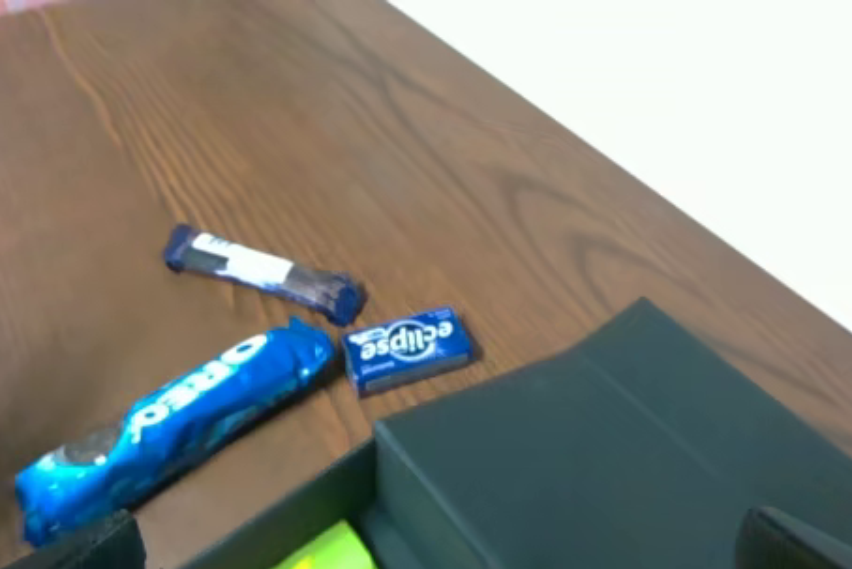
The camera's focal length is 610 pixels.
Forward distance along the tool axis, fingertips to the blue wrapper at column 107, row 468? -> 17.8 cm.
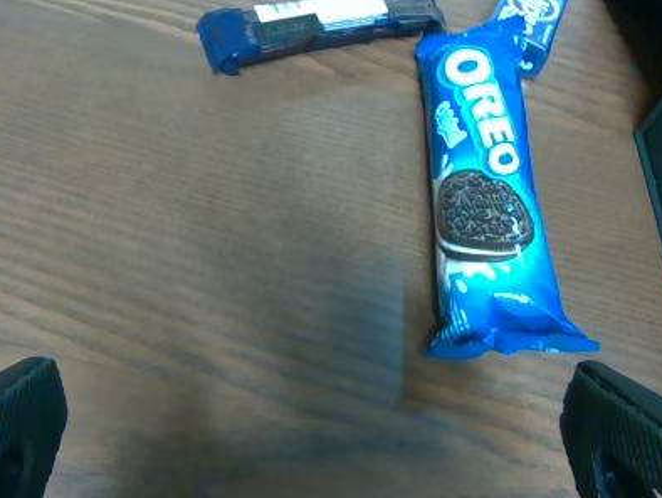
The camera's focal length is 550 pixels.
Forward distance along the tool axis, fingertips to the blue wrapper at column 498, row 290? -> 8.7 cm.
